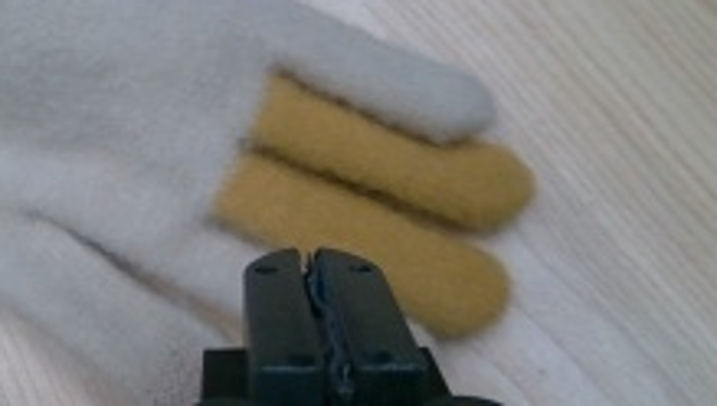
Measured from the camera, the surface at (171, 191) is 16 centimetres away.
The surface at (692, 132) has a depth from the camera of 19 centimetres.
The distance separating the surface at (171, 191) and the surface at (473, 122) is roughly 7 centimetres.
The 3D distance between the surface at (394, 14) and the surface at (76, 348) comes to 11 centimetres.
